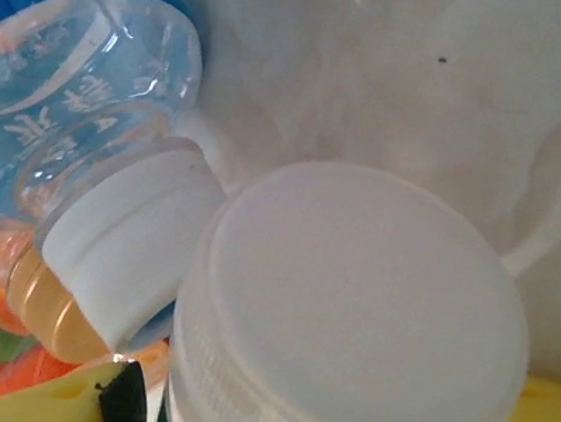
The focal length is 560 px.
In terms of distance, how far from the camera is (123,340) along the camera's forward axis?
85mm

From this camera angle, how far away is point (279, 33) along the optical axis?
0.099 meters

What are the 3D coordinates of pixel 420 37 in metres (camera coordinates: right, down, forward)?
(0.020, -0.025, 0.079)

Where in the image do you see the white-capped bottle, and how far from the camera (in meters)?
[355,314], 0.062 meters

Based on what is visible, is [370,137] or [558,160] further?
[370,137]

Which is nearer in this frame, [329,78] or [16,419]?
[16,419]

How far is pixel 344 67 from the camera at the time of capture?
3.59 inches

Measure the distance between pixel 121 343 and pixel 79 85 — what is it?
4.0 cm

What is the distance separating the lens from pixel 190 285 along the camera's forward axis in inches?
2.59

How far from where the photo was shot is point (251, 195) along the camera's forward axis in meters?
0.068

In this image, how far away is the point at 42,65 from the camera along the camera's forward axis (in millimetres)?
78

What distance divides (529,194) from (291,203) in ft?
0.113

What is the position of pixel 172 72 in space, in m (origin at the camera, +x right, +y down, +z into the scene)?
(-0.019, -0.024, 0.097)

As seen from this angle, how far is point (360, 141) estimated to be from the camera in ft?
0.312

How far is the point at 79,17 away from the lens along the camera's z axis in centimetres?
8.0

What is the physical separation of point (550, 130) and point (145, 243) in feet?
0.188

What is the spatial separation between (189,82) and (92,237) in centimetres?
3.7
